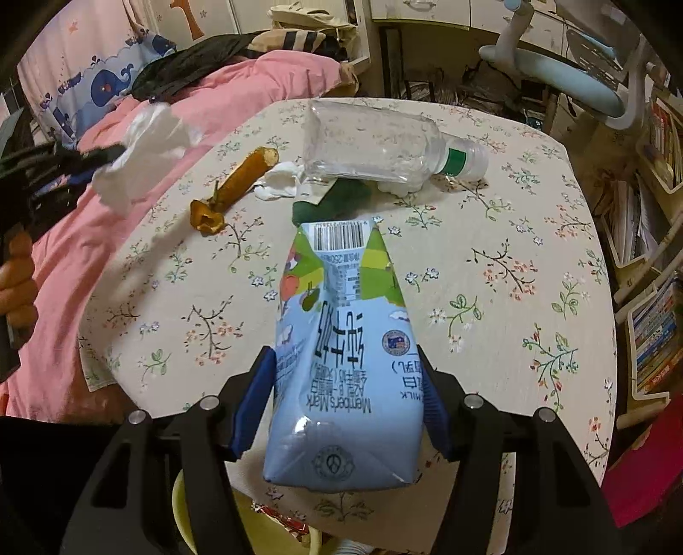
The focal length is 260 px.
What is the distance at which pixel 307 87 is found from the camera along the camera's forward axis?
467 mm

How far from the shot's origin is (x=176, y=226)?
0.237 meters

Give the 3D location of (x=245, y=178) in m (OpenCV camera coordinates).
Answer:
(-0.097, -0.110, 0.238)

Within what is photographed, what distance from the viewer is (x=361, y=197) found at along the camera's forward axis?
0.202 metres

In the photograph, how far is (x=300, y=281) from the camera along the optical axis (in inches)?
4.48

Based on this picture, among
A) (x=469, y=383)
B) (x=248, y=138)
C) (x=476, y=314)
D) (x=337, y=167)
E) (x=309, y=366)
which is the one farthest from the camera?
(x=248, y=138)

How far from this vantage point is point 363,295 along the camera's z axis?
0.348 ft

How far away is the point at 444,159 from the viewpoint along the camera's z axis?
0.181 meters

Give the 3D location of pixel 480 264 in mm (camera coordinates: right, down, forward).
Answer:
(97, -16, 165)

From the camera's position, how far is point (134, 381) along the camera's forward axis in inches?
5.79

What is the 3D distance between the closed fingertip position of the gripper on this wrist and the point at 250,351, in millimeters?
62

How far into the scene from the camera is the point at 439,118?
0.966 feet

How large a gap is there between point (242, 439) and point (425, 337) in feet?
0.368

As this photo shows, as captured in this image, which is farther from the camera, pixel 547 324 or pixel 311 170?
pixel 311 170

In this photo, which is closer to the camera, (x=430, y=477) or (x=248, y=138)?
(x=430, y=477)

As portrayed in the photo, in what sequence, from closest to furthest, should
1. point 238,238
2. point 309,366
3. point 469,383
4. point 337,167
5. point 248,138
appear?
1. point 309,366
2. point 469,383
3. point 337,167
4. point 238,238
5. point 248,138

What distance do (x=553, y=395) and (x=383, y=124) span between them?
0.689ft

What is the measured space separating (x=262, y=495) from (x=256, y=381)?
8.3 centimetres

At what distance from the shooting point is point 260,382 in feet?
0.289

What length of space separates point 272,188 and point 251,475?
238 millimetres

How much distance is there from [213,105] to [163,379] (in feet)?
1.578

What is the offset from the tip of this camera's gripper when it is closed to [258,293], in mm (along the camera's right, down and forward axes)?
(-59, -32, 48)

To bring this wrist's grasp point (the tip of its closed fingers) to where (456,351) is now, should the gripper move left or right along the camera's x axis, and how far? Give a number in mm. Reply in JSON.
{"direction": "right", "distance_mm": 64}

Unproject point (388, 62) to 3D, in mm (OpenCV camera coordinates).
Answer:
(231, -1098, 922)

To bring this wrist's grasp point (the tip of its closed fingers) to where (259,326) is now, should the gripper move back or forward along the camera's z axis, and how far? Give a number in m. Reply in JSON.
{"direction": "forward", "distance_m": 0.034}

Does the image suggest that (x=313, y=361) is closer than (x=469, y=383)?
Yes

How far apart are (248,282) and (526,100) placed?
1.654m
